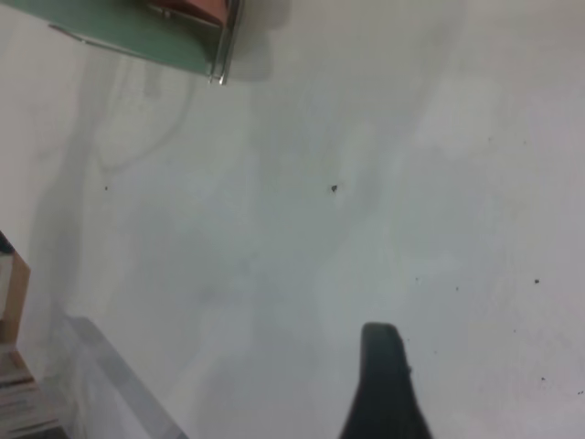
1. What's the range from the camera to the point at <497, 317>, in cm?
The depth is 27.0 centimeters.
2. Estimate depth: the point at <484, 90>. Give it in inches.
The point at <484, 90> sits about 10.9 inches away.
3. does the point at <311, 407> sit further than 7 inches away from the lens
Yep.
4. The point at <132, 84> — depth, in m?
Close to 0.512 meters.
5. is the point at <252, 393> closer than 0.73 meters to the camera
Yep.
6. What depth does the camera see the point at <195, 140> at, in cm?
Estimated at 44.4 centimeters.
